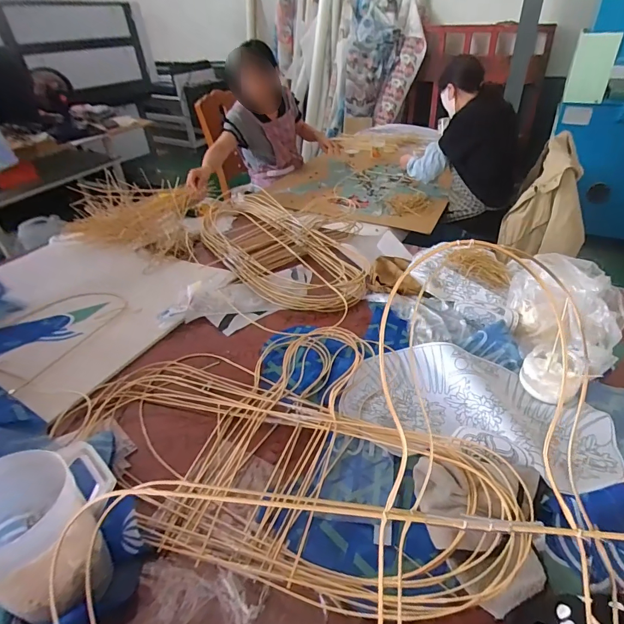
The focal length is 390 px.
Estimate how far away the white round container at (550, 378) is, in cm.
83.1
